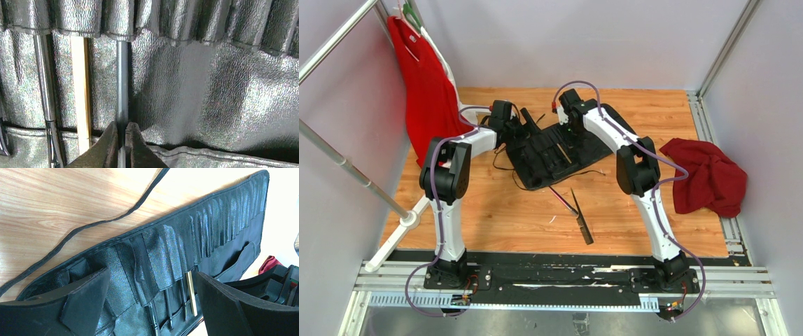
- the thin grey brush at <122, 83> forward distance from tips along the gripper's pointing direction: 8 mm
